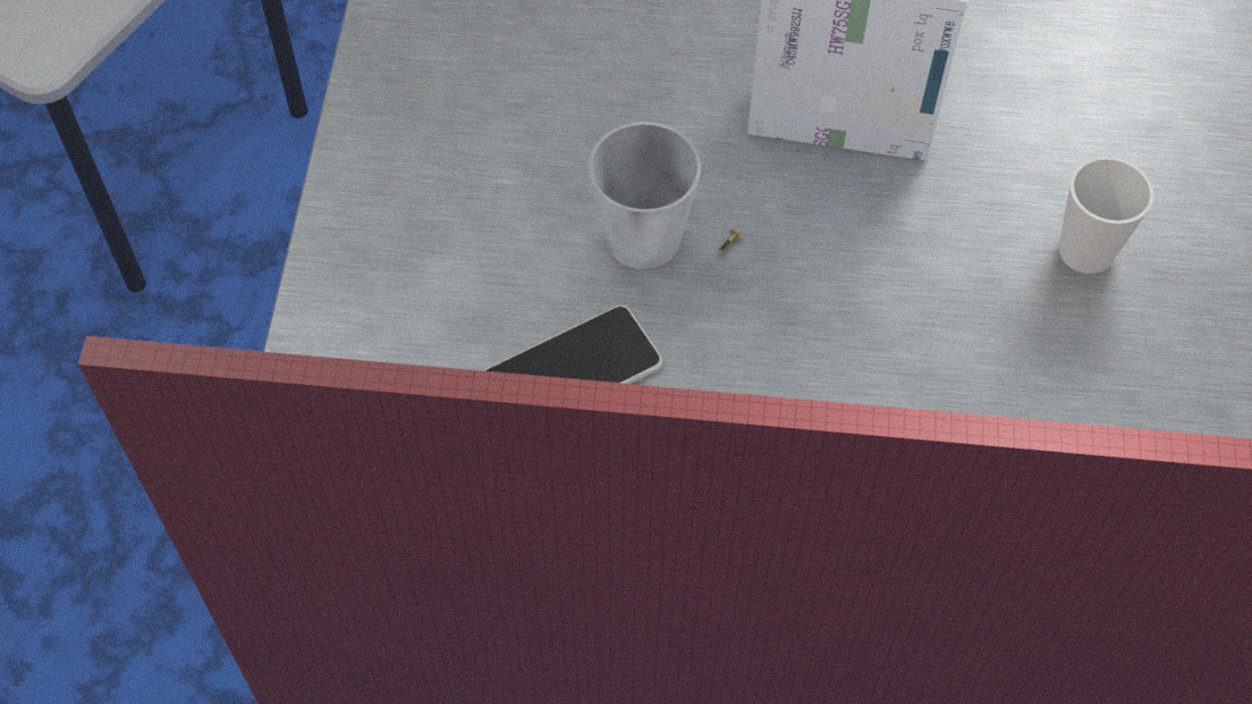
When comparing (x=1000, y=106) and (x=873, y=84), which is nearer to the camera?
(x=873, y=84)

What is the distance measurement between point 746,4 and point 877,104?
0.691 feet

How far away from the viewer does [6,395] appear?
2400mm

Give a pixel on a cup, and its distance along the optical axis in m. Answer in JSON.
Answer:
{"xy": [1106, 199], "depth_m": 1.440}

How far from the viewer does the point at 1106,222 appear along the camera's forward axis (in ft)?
4.503

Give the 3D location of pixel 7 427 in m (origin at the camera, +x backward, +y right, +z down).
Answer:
(-2.374, -0.854, 0.104)

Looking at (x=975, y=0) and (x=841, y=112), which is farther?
(x=975, y=0)

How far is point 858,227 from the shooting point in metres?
1.476

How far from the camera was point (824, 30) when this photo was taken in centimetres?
139.4

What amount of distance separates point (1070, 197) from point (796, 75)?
0.816 feet

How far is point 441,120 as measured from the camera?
1533mm

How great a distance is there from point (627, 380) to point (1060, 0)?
1.908ft

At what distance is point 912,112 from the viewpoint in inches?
57.46

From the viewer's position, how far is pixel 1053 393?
1.392m

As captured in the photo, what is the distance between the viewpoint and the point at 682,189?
1432 mm

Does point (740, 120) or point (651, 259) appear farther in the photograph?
point (740, 120)

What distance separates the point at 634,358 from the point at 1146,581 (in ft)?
1.478

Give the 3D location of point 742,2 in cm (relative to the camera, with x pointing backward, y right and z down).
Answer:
(-160.7, 10.9, -32.7)
